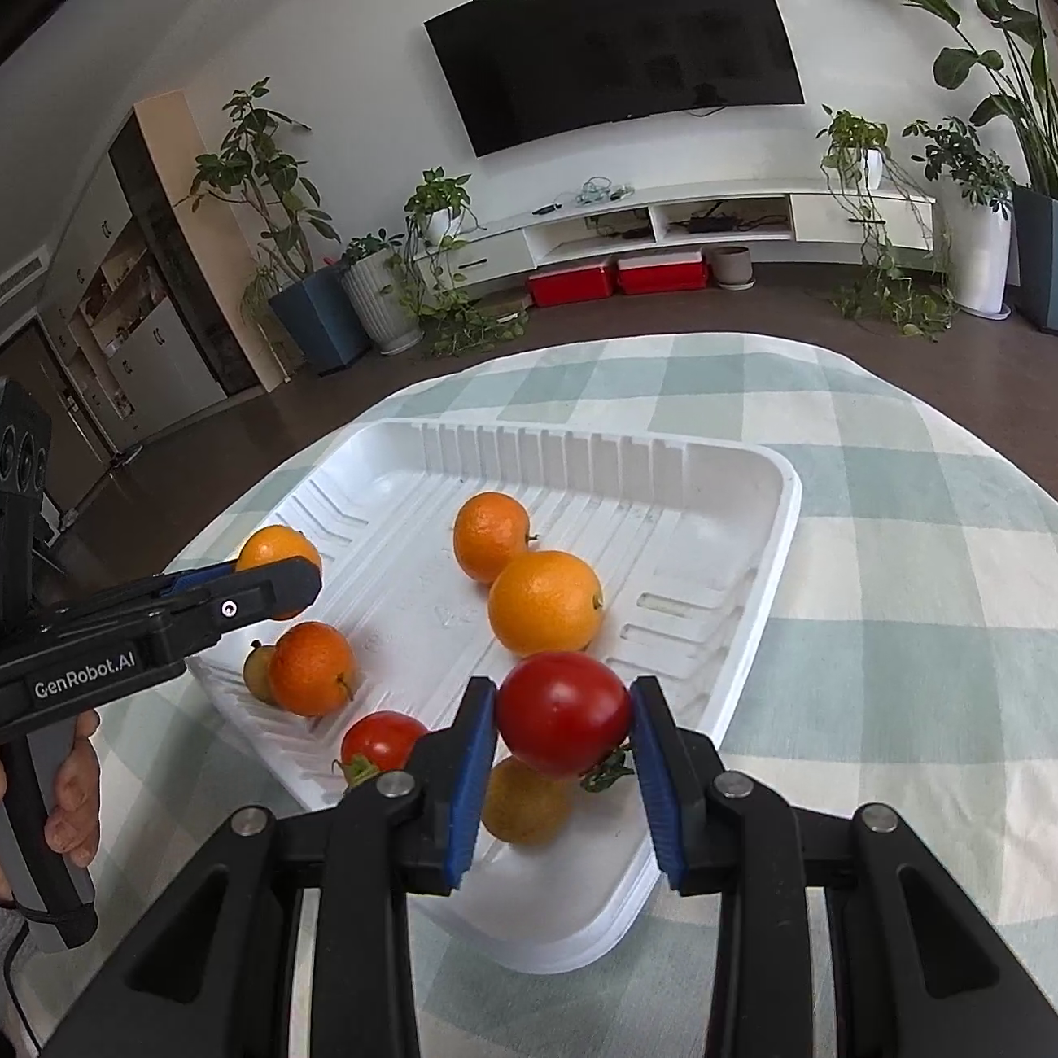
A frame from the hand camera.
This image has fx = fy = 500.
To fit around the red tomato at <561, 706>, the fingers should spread 1.1 inches.
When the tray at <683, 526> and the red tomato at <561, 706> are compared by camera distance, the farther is the tray.
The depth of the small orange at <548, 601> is 6.4 inches.
